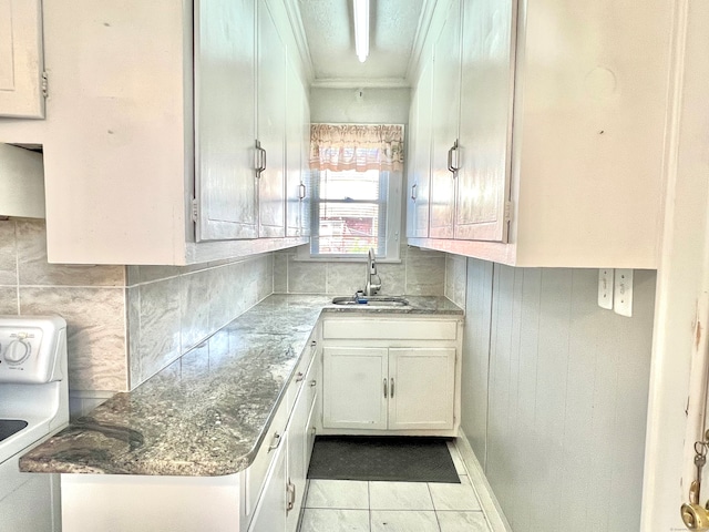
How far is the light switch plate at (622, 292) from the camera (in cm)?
101.0
